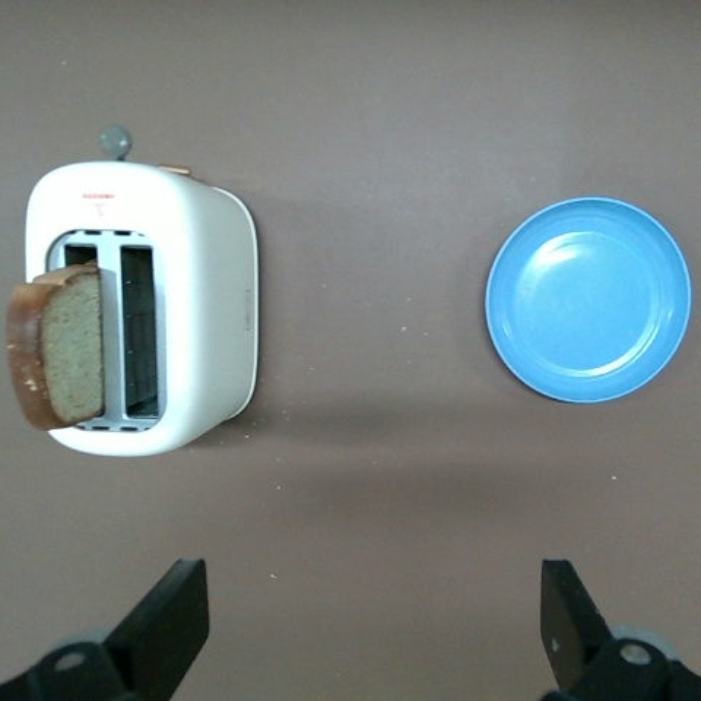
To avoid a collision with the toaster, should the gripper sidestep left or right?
right
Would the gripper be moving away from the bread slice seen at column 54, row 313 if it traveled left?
no
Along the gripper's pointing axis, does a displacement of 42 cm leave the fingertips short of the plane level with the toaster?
no
